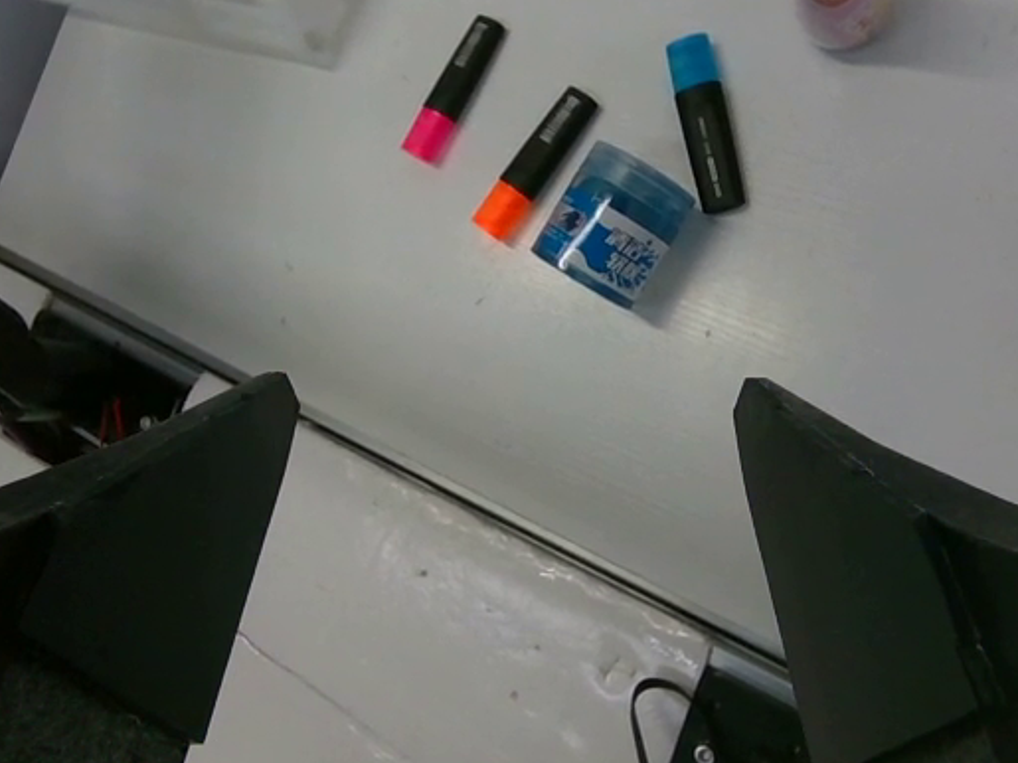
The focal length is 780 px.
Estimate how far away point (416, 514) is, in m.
0.477
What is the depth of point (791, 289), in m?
0.411
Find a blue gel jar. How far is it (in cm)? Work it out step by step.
Position in the image: (617, 220)
Opposite edges: (578, 282), (650, 166)
Size in pixels = √((650 − 578)² + (282 − 166)²) = 137 px
Real size ≈ 6.9 cm
Depth = focal length × real size / size in pixels = 780 × 6.9 / 137 = 39.3 cm
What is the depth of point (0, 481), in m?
0.653
